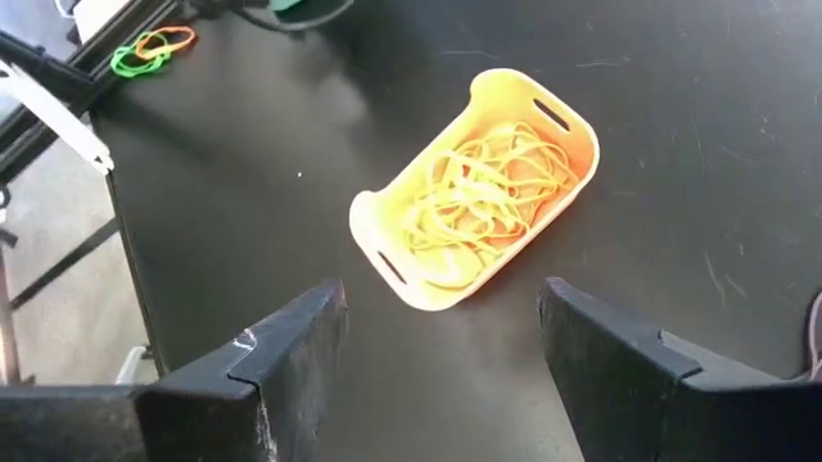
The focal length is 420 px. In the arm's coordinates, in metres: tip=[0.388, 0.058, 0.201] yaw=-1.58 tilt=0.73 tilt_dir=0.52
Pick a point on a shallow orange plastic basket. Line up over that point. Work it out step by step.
Shallow orange plastic basket: pixel (509, 98)
Where the gripper would land: (541, 323)
Error right in the image: about -0.006 m
Error up in the image: about 0.157 m
Image right, in the arm's axes = (cos(yaw), sin(yaw)) = (cos(-1.58), sin(-1.58)) = (-0.009, -1.000)
Image up, in the arm's axes = (-sin(yaw), cos(yaw)) = (1.000, -0.009)
Move = error right * image right + error up * image up = -0.006 * (-0.009, -1.000) + 0.157 * (1.000, -0.009) = (0.157, 0.005) m
Target = tip + move = (0.388, 0.058) + (0.157, 0.005) = (0.545, 0.063) m
Distance to move = sqrt(0.157^2 + 0.005^2) = 0.157 m
Lined up before moving (within 0.02 m)? 0.157 >= 0.02, so no
